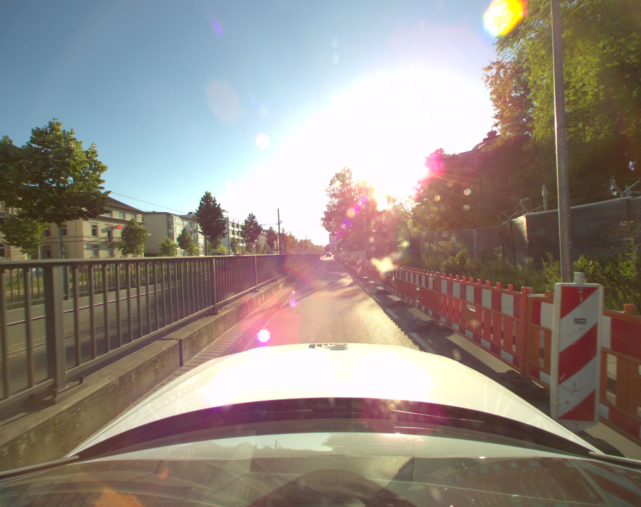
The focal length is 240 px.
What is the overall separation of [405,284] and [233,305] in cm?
464

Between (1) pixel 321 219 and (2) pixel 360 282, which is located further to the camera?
(1) pixel 321 219

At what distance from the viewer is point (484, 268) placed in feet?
29.7

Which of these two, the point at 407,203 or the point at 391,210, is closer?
the point at 407,203

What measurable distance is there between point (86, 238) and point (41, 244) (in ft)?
97.9

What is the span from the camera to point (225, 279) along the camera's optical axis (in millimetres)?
4852

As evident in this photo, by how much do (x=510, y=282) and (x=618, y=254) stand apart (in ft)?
6.97

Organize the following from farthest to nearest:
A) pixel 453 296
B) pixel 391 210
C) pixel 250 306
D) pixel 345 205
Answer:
pixel 391 210
pixel 345 205
pixel 250 306
pixel 453 296

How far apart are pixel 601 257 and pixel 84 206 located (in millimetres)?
14540

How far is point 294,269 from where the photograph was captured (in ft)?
46.2

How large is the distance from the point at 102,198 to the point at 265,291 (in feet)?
22.8

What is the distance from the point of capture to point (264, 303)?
22.3ft

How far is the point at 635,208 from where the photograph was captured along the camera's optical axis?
16.3 ft

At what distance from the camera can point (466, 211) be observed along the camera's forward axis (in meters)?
40.4

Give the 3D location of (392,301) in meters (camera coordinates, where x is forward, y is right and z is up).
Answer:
(6.95, 1.96, -1.42)

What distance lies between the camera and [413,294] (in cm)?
620

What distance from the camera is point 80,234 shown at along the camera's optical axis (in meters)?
40.8

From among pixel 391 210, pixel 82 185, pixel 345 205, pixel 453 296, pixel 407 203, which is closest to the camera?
pixel 453 296

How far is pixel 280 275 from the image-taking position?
10.1 metres

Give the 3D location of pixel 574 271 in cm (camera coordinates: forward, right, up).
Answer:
(532, 554, -43)

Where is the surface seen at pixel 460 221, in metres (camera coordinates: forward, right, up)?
(39.29, 22.27, 4.88)

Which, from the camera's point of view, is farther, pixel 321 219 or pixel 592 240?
pixel 321 219

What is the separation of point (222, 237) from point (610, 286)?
19.6 m
